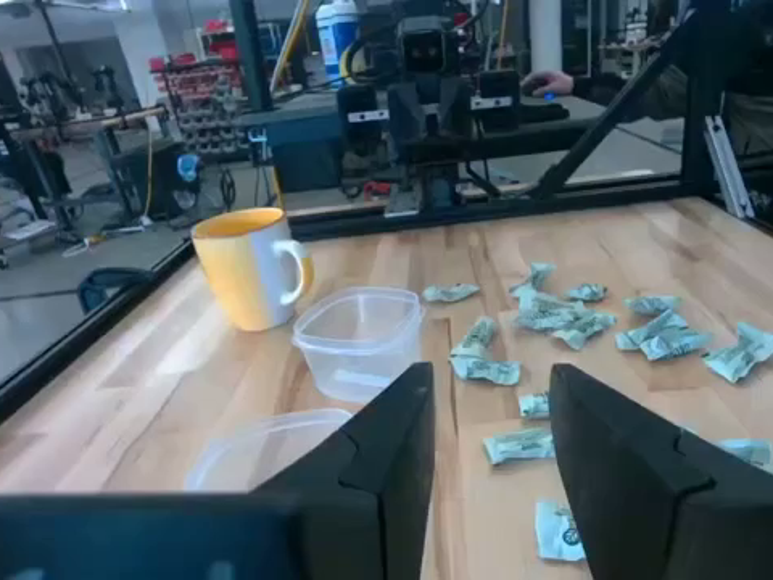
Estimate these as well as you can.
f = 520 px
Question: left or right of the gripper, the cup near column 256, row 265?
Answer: In this image, the cup near column 256, row 265 sits on the gripper's left.

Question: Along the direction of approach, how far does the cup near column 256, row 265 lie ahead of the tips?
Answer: Counting only the direction the gripper points, the cup near column 256, row 265 is ahead of the jaw tips by 25.8 cm.

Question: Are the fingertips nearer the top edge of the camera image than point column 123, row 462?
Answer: Yes.

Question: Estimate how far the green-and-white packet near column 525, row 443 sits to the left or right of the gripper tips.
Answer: Lining my fingers up with the green-and-white packet near column 525, row 443 takes a sideways move of 3.0 cm right.

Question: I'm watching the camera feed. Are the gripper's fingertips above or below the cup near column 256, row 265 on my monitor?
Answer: The gripper's fingertips appear below the cup near column 256, row 265 in the image.

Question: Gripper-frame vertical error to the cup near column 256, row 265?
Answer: For the arm to point straight at the cup near column 256, row 265, its up/down shift in the end effector's frame is 5.1 cm down.

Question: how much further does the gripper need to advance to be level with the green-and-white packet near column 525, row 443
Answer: The forward offset of the green-and-white packet near column 525, row 443 from the gripper's fingertips along the gripper's axis is 12.7 cm.

